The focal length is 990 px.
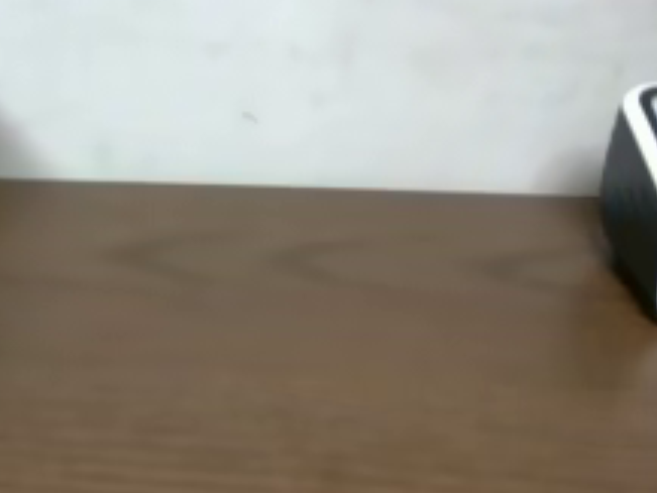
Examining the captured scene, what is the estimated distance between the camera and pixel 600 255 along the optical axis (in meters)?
0.577

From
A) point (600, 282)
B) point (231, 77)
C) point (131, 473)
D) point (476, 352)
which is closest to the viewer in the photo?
point (131, 473)

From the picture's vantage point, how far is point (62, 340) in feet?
1.473

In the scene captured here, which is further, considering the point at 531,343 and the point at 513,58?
the point at 513,58

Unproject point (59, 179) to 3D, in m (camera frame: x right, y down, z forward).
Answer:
(-0.172, -0.042, 0.616)

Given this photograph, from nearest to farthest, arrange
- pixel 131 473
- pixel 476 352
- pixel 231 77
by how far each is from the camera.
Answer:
1. pixel 131 473
2. pixel 476 352
3. pixel 231 77

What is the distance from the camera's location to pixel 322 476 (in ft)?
1.245

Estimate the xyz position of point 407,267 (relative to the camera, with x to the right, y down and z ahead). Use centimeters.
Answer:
(4.1, 1.2, 54.6)

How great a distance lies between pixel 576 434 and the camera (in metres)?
0.421

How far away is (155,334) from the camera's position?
0.462m

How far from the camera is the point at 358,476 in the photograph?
0.382 metres

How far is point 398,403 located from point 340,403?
25mm

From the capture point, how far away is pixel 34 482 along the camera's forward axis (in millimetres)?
358

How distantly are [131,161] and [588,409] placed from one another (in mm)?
321

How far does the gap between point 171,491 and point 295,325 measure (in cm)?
13.6

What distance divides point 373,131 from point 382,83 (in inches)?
1.20

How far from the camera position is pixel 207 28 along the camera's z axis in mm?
586

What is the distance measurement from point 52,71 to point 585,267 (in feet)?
1.075

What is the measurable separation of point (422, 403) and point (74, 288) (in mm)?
188

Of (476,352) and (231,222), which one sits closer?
(476,352)

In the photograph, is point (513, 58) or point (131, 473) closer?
point (131, 473)

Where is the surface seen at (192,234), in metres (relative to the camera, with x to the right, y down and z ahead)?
(-0.079, -0.006, 0.559)

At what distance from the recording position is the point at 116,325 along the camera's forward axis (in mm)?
465
